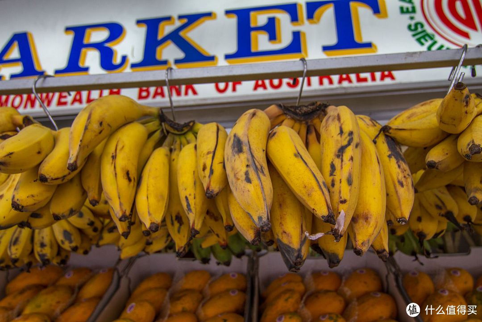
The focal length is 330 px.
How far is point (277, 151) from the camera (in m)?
0.386
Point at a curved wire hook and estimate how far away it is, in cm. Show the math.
Position in the image: (40, 101)
Edges: (37, 76), (55, 130)
Size in pixels = sqrt((55 - 37)^2 + (130 - 76)^2) = 57 px
Real size ≈ 8.9 cm
Depth = focal length * real size / size in pixels = 330 * 8.9 / 57 = 51.5 cm
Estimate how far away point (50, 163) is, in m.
0.414
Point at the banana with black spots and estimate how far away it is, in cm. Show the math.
Position in the image: (341, 162)
Edges: (338, 107), (343, 234)
Size in pixels = sqrt((343 - 338)^2 + (234 - 107)^2) = 127 px
Real size ≈ 14.2 cm
Depth = focal length * real size / size in pixels = 330 * 14.2 / 127 = 36.9 cm
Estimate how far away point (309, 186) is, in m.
0.350
